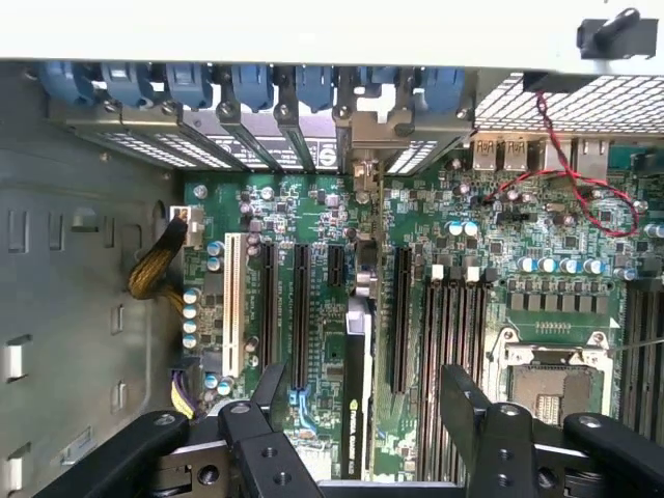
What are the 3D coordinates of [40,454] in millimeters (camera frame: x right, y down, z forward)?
(-105, 73, 145)

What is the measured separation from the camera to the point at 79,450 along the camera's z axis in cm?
16.7

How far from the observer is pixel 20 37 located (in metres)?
0.099

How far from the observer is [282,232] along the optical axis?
0.250m

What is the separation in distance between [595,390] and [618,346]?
31 millimetres

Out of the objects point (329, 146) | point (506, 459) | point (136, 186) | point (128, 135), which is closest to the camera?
point (506, 459)

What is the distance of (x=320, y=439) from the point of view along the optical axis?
10.00 inches

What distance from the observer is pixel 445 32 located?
0.318 feet

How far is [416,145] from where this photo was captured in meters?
0.160

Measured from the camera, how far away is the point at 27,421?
13.9 centimetres

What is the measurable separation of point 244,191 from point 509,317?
180 mm

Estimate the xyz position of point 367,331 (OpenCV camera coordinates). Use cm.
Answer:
(1.6, 3.5, 18.4)

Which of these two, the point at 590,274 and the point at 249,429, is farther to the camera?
the point at 590,274

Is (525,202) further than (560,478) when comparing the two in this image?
Yes

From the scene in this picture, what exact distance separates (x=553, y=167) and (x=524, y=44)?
5.56 inches

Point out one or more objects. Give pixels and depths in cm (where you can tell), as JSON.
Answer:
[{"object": "red wire", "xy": [565, 171]}, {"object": "gpu", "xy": [358, 354], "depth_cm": 18.3}, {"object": "CPU socket", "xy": [550, 379], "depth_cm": 24.7}, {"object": "motherboard", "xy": [312, 208], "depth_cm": 25.0}]

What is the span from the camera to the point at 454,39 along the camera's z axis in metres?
0.097

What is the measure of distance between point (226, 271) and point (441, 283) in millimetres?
126
